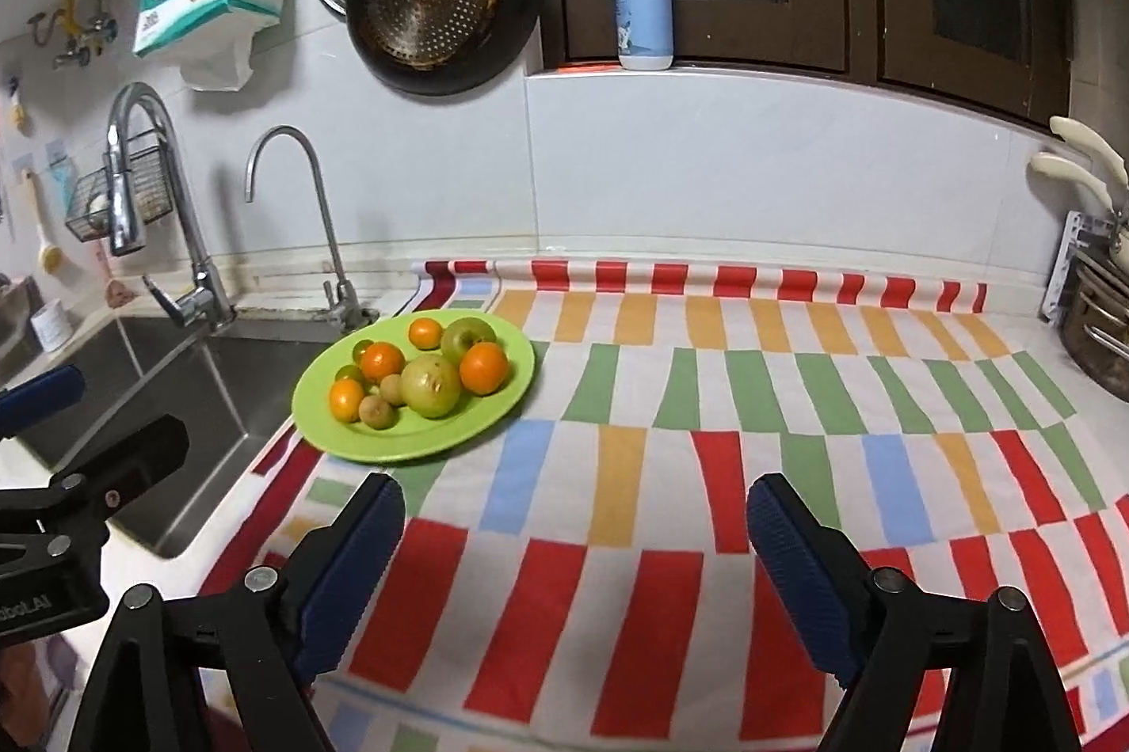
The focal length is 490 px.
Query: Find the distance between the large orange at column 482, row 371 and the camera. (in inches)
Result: 14.8 in.
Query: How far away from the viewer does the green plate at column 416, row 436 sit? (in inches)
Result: 13.8 in.
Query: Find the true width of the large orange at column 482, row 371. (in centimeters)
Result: 3.8 cm.
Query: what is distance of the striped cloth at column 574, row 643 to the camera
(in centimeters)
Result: 22.0 cm.
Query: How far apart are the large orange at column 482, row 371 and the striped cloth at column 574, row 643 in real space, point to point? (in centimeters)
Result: 21.9 cm.
